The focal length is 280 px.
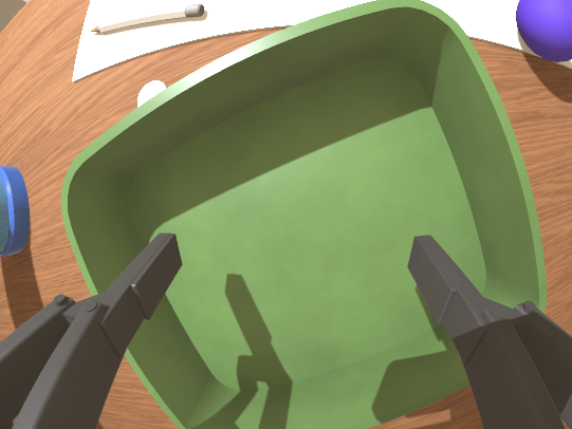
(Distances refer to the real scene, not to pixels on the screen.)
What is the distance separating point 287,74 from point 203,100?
0.042 m

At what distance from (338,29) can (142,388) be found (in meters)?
0.284

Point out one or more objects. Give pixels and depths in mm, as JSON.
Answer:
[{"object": "pencil", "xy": [151, 17], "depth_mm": 142}, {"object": "bin", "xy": [310, 223], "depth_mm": 151}, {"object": "ball", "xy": [540, 33], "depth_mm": 92}, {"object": "coin", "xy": [150, 91], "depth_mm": 155}]

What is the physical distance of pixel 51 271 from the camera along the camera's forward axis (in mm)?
183

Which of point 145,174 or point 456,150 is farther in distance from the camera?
point 145,174

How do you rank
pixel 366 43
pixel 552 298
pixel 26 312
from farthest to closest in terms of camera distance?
pixel 26 312, pixel 552 298, pixel 366 43

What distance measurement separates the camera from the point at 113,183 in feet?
0.471

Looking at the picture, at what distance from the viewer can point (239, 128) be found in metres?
0.150

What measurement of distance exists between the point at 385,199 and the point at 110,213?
0.528ft

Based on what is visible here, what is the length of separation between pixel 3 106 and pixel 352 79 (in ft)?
1.199

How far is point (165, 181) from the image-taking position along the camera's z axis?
158mm

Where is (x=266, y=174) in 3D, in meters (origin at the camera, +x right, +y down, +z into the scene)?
(-0.011, -0.022, 0.151)

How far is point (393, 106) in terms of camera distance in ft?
0.458

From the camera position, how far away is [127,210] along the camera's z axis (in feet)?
0.527

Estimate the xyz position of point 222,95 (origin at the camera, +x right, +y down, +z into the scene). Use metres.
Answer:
(-0.030, -0.055, 0.117)

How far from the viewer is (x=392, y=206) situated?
0.145 metres

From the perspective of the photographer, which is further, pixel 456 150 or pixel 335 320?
pixel 335 320

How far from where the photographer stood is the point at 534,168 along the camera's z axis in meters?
0.134
